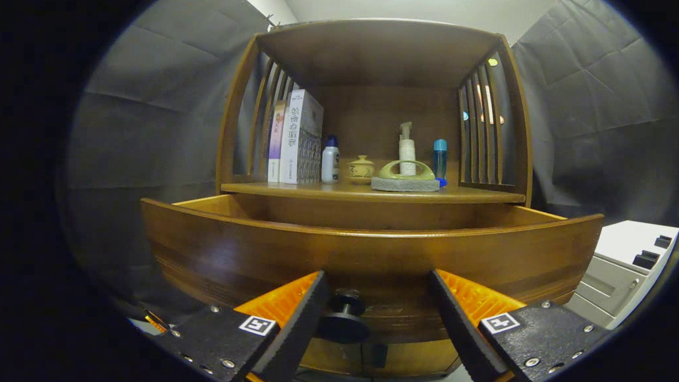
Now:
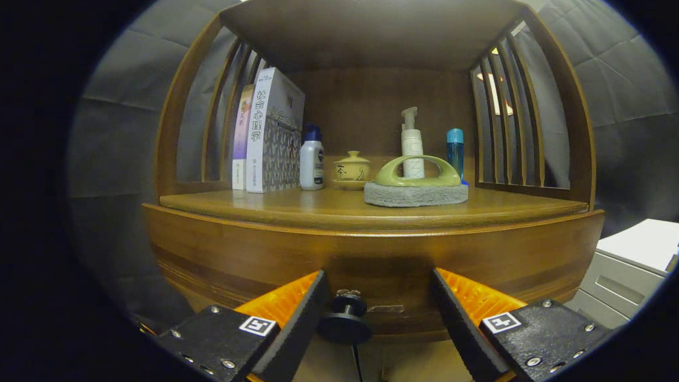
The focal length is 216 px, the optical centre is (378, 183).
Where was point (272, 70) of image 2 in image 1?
[303, 92]
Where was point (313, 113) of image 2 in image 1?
[331, 124]
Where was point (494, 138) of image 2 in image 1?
[471, 147]
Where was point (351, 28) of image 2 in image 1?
[362, 58]
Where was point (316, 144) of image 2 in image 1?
[334, 149]
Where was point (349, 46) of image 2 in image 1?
[359, 70]
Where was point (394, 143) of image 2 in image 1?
[394, 149]
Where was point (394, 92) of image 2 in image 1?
[395, 108]
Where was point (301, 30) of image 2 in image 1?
[322, 57]
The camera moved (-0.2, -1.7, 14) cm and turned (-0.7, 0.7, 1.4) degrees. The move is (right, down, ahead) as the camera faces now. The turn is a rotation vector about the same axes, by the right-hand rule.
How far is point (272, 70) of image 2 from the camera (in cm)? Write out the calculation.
Match in image 1: (303, 92)
Lens distortion: too large to triangulate
Depth: about 29.9 cm
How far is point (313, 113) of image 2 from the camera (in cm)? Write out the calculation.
Match in image 1: (331, 124)
Lens distortion: too large to triangulate
Depth: about 51.3 cm
